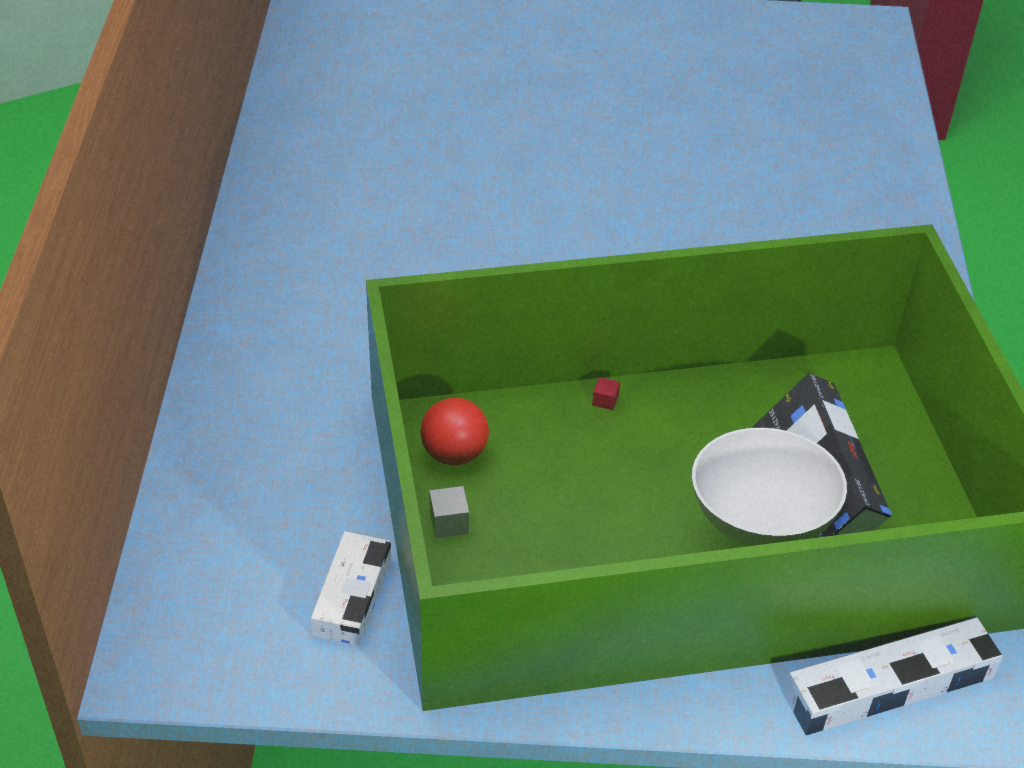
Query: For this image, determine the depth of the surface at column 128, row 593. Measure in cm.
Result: 156
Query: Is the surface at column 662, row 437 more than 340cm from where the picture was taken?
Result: No
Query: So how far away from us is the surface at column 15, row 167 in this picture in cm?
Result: 343
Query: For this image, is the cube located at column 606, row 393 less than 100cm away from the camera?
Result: No
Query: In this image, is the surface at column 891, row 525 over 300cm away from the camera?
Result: No
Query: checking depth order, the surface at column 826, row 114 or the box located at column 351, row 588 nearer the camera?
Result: box located at column 351, row 588
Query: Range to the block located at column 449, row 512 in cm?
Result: 159
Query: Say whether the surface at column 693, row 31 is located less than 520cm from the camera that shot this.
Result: Yes
